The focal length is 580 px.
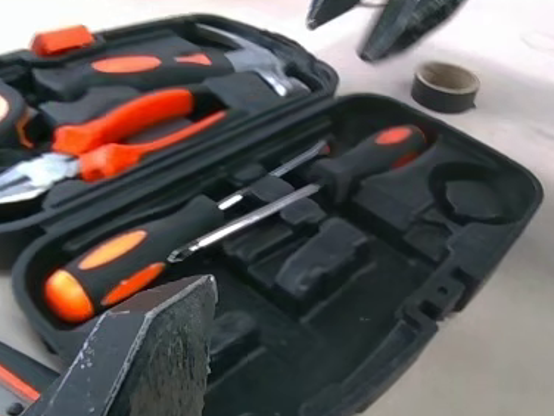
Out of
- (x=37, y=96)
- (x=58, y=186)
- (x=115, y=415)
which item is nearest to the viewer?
(x=115, y=415)

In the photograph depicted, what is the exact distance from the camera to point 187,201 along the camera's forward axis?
0.28 m

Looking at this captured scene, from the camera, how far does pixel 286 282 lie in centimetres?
24.4

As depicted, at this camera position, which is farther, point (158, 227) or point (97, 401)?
point (158, 227)

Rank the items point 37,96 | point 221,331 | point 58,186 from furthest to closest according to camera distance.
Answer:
point 37,96, point 58,186, point 221,331

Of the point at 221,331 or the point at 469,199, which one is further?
the point at 469,199

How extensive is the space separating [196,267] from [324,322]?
0.06 metres

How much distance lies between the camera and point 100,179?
28.5cm

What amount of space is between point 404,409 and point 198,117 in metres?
0.21

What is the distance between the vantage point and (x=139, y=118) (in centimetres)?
32.1

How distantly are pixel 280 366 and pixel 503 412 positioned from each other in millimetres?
91

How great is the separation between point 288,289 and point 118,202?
0.274ft

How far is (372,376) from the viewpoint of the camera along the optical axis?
0.20 m

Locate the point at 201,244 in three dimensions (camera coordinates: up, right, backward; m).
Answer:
(-0.016, -0.032, -0.255)

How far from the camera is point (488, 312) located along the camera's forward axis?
26.2cm

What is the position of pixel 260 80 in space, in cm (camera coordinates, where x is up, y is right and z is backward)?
(7.9, -1.0, -37.5)

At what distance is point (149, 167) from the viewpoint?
11.17 inches

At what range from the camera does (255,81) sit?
1.227 ft

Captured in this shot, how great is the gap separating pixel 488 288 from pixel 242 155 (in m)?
0.14

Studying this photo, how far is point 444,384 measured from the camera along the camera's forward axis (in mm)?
228

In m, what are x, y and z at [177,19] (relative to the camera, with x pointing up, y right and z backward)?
(0.128, -0.067, -0.422)
